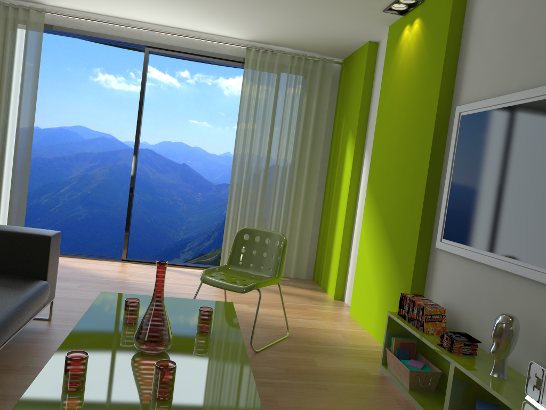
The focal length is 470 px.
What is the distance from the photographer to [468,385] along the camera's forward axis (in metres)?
2.36

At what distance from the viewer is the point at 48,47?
33.5ft

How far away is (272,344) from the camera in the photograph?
10.9ft

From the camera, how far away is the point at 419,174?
3.33m

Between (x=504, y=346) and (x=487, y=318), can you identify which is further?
(x=487, y=318)

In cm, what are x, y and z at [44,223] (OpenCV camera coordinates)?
(-512, 42, 1059)

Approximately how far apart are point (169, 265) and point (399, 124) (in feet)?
10.1

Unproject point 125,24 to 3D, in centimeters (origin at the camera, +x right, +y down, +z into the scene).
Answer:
(-158, -193, 506)

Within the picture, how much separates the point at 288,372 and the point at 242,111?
10.7 ft

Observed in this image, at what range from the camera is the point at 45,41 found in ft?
33.3

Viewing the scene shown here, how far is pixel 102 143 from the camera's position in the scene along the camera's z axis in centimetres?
1096

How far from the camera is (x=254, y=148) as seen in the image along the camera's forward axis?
5.40 metres

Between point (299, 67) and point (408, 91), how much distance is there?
202 cm

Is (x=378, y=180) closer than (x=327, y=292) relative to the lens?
Yes

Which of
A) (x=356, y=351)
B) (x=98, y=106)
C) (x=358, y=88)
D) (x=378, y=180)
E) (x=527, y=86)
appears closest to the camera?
(x=527, y=86)

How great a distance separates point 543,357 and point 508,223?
66 centimetres

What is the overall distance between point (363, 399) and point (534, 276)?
1.13 metres

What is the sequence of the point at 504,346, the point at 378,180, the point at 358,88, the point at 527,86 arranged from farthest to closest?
1. the point at 358,88
2. the point at 378,180
3. the point at 527,86
4. the point at 504,346

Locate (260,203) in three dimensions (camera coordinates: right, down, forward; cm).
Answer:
(-14, -2, 542)

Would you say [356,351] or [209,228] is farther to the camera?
[209,228]

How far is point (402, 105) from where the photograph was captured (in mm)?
3742

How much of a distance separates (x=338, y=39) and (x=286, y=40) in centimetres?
59

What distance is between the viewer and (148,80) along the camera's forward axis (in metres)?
11.1
